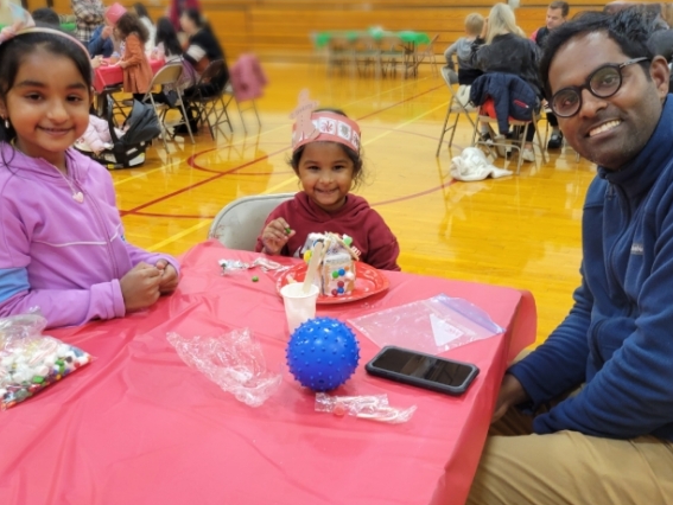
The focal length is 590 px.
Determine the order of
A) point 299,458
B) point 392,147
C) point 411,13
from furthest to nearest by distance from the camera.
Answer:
point 392,147, point 299,458, point 411,13

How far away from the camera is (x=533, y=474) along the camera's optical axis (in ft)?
3.99

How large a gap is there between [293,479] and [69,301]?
0.73 metres

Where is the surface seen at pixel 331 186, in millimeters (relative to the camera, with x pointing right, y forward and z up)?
(-16, 1955, 220)

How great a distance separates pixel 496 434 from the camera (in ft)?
5.16

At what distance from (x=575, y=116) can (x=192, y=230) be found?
3.31m

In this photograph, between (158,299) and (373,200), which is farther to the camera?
(373,200)

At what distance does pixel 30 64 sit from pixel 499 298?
1197 millimetres

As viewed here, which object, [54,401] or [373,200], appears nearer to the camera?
[54,401]

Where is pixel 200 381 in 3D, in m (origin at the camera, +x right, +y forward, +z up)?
(-0.26, 1.10, -0.24)

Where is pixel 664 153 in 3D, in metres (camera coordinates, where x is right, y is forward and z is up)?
(0.66, 1.19, 0.20)

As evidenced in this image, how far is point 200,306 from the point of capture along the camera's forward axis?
141 cm

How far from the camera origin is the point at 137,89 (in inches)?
144

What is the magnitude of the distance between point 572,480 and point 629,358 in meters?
0.27

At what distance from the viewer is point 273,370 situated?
1.14m

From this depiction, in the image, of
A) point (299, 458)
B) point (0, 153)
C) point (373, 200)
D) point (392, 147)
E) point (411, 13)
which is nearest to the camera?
point (411, 13)

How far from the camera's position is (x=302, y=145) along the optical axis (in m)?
1.93

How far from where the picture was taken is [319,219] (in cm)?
200

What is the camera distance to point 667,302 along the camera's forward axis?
1.11 metres

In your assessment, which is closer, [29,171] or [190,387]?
[190,387]

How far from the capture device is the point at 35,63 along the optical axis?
48.9 inches

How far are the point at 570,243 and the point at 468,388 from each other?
3.03 m

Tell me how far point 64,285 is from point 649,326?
4.12ft
